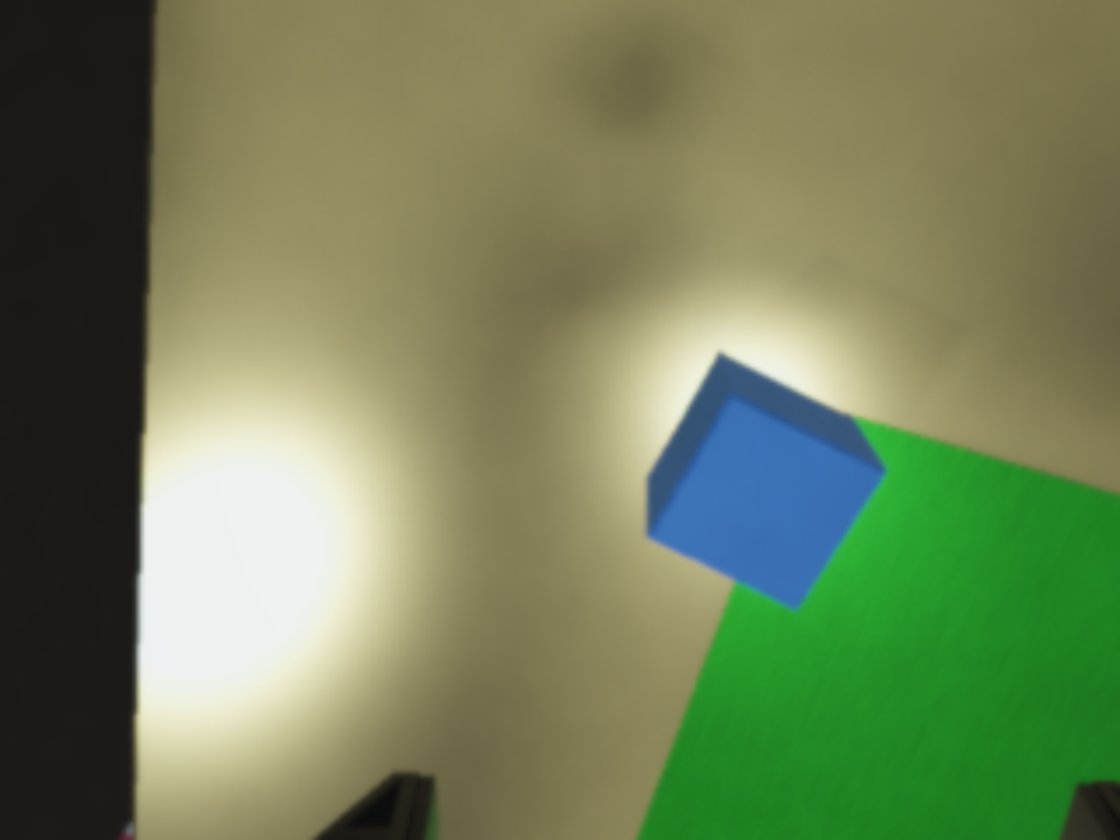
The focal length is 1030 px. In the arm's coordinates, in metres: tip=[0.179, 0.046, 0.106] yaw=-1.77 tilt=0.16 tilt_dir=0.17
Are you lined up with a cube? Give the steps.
Cube: at (761, 481)
Where the gripper would land: (697, 463)
Gap right in the image ≈ 0.016 m
Gap up in the image ≈ -0.004 m
Image right, in the arm's axes = (cos(yaw), sin(yaw)) = (cos(-1.77), sin(-1.77)) = (-0.198, -0.980)
Image up, in the arm's axes = (-sin(yaw), cos(yaw)) = (0.980, -0.198)
Move = gap right × image right + gap up × image up = 0.016 × (-0.198, -0.980) + (-0.004) × (0.980, -0.198) = (-0.007, -0.015) m
Target = tip + move = (0.179, 0.046) + (-0.007, -0.015) = (0.172, 0.031) m
Length of the move = √((-0.007)² + (-0.015)²) = 0.017 m
Lined up (within 0.02 m)? 0.017 < 0.02, so yes
